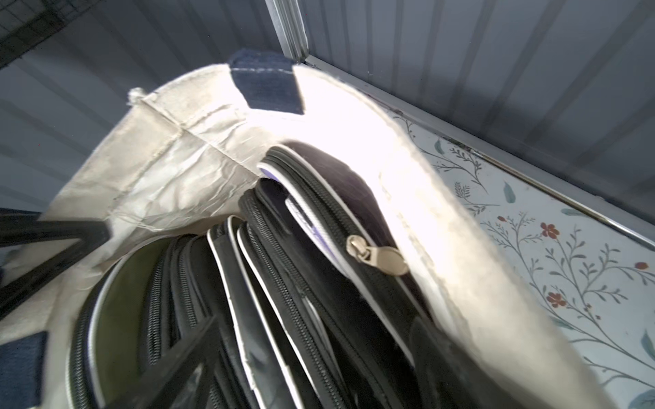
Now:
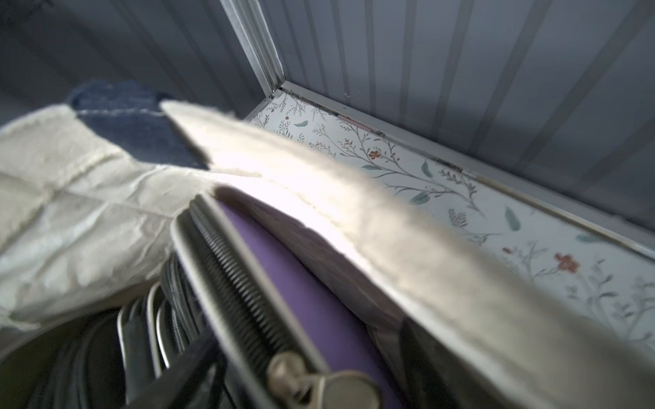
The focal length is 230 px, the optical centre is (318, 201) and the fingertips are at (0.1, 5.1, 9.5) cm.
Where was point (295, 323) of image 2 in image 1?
[357, 223]
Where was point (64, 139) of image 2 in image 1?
[204, 90]
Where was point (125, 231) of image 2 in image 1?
[212, 171]
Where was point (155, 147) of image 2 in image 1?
[273, 96]
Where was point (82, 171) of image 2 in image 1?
[204, 116]
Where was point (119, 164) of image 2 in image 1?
[227, 113]
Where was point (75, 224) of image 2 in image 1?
[186, 159]
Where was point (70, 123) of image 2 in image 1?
[217, 77]
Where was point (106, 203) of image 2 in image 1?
[206, 145]
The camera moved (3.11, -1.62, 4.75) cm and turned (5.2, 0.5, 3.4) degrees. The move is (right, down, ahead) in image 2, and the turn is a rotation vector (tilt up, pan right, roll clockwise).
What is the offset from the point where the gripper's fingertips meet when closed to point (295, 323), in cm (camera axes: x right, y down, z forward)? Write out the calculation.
Match in image 1: (357, 223)
Lens distortion: small
Corrected for the turn = (357, 223) rotated by (-5.2, -0.5, -3.4) degrees = (357, 242)
Shift in y = 242 − 323 = -81 px
Pixels from centre = 242 − 201 = 41 px
Depth = (focal length × move down − pixels from centre × move ahead) / shift = (230 × (-1.62) − 41 × 4.75) / (-81) = (-372.6 − 194.75) / (-81) = -567.35 / (-81) = 7.0 cm
Right of the camera ≈ -0.7 cm
Down from the camera ≈ 3.5 cm
Offset = (right, down, depth) − fingertips = (-0.7, 3.5, 7.0) − (0.1, 5.1, 9.5) = (-0.8, -1.6, -2.5) cm
Between the fingers? no
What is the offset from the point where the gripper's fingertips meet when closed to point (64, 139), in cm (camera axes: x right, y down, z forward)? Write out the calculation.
Match in image 1: (204, 90)
Lens distortion: small
Corrected for the turn = (204, 90) rotated by (-5.2, -0.5, -3.4) degrees = (200, 121)
Shift in x = 200 − 64 = 136 px
Pixels from centre = 200 − 318 = -118 px
Depth = (focal length × move right − pixels from centre × move ahead) / shift = (230 × 3.11 − (-118) × 4.75) / 136 = (715.3 − (-560.5)) / 136 = 1275.8 / 136 = 9.4 cm
Right of the camera = (x − centre x) × depth / focal length = (64 − 318) × 9.4 / 230 = -10.4 cm
Down from the camera = (y − centre y) × depth / focal length = (139 − 201) × 9.4 / 230 = -2.5 cm
Offset = (right, down, depth) − fingertips = (-10.4, -2.5, 9.4) − (0.1, 5.1, 9.5) = (-10.5, -7.6, -0.1) cm
Between the fingers? no
